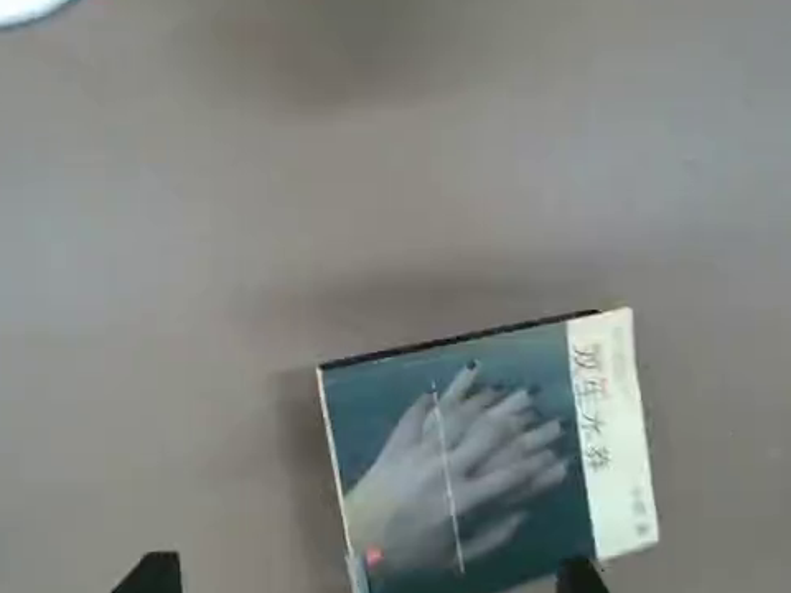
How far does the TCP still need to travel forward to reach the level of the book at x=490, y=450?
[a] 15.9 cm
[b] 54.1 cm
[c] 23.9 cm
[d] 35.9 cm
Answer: c
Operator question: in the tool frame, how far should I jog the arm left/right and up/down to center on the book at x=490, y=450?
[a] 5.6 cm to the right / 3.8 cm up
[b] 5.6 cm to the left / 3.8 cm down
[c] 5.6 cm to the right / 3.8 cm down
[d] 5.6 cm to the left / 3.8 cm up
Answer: c
